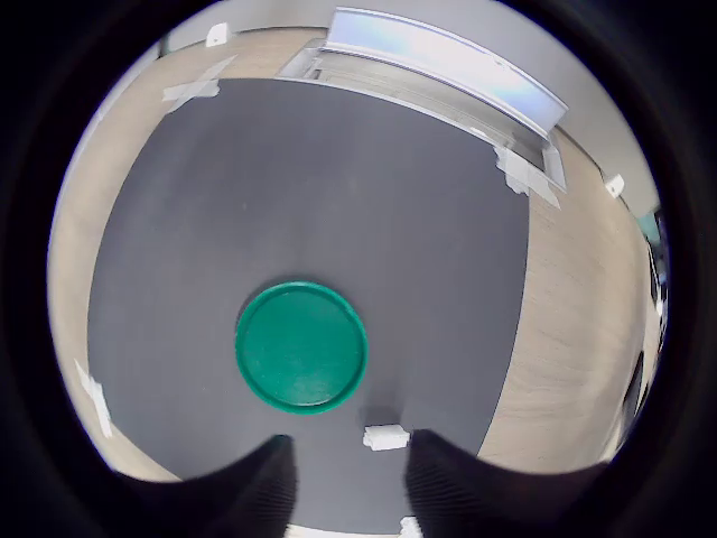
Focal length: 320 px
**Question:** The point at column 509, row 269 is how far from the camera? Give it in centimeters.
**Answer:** 23.4

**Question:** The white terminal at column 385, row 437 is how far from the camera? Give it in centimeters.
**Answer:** 17.5

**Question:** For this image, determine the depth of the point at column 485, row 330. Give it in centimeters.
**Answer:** 22.1

